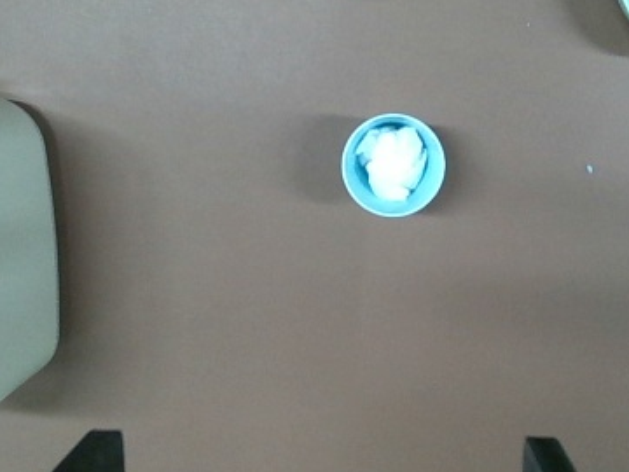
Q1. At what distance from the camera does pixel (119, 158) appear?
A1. I'd say 24 in.

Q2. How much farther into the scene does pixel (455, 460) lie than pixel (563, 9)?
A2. Just about 4 in.

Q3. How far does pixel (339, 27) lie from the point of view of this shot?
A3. I'd say 22 in.

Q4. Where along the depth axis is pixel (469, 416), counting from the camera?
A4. Looks like 25 in.

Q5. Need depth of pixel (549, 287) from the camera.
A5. Roughly 23 in from the viewpoint.

